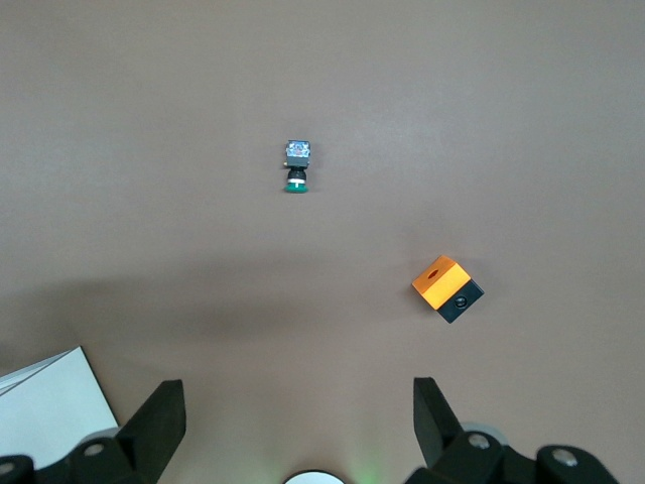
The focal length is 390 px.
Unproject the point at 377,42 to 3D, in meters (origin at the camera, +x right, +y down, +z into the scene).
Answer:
(0.082, -0.313, 0.604)

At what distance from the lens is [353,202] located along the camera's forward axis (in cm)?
64.3

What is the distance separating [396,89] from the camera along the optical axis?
0.61 m

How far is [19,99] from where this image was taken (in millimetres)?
622

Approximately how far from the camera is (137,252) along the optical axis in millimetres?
658

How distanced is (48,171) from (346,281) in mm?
526

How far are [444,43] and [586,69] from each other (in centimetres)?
22.6

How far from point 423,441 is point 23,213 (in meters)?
0.76

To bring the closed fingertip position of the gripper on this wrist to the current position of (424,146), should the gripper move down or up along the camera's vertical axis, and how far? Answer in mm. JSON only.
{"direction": "up", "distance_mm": 216}

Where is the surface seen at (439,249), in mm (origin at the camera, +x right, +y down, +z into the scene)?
(192, 10, 653)

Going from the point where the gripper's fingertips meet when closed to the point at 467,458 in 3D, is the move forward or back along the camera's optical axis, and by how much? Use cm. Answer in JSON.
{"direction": "back", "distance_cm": 6.6}

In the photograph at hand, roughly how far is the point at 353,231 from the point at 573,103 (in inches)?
15.94

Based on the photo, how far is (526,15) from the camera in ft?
1.95

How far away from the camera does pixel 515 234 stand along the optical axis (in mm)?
647

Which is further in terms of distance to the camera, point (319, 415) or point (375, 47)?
point (319, 415)

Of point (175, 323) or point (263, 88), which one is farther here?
point (175, 323)

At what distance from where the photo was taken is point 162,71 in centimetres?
61.4

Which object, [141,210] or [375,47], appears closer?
[375,47]

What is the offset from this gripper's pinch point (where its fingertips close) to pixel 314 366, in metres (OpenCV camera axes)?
(-0.007, 0.157, 0.522)

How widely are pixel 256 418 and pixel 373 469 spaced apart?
23.6 cm

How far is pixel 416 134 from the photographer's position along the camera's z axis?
625 millimetres

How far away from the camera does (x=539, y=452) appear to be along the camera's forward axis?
100 millimetres

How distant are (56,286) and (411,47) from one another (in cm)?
71.1

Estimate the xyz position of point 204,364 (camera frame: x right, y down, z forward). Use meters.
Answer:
(-0.213, 0.213, 0.686)

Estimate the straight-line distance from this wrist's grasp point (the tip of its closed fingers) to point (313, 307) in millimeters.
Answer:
509
